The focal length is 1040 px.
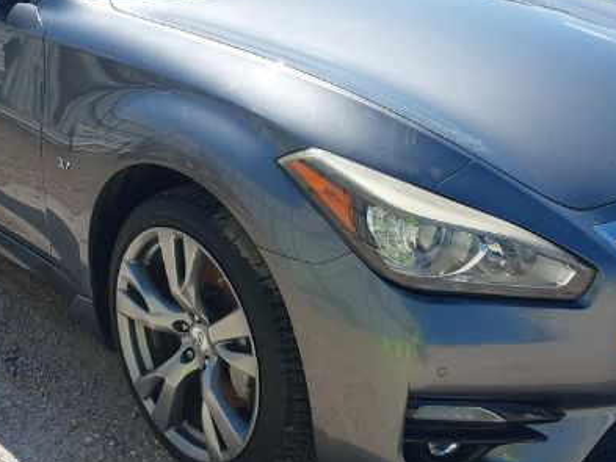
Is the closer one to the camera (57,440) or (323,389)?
(323,389)

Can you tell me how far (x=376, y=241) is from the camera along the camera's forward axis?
215 cm

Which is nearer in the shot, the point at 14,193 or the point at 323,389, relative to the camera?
the point at 323,389

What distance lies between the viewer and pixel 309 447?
8.08ft

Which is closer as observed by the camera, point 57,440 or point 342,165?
point 342,165

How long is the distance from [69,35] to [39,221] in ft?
1.89

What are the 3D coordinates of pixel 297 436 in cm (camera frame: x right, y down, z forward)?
(-3, 48, 243)

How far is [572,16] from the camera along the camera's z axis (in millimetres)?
3182

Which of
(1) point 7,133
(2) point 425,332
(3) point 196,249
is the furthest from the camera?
(1) point 7,133

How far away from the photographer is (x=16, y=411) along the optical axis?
3104mm

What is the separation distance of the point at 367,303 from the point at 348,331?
3.2 inches

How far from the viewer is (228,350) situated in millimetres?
2538

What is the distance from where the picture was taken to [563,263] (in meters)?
2.13

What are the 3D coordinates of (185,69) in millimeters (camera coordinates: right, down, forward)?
(-305, -402, 2563)

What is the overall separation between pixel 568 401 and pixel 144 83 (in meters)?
1.28

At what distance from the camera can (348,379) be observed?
2223 mm

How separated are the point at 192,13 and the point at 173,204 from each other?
61cm

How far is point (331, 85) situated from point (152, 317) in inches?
31.2

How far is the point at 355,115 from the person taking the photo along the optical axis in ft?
7.61

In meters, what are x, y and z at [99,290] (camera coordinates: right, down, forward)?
(-0.60, 0.17, 2.96)

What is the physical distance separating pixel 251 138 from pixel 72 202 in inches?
30.3

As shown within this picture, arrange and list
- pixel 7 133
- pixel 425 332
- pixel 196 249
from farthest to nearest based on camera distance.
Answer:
pixel 7 133, pixel 196 249, pixel 425 332

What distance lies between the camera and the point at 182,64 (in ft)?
8.46
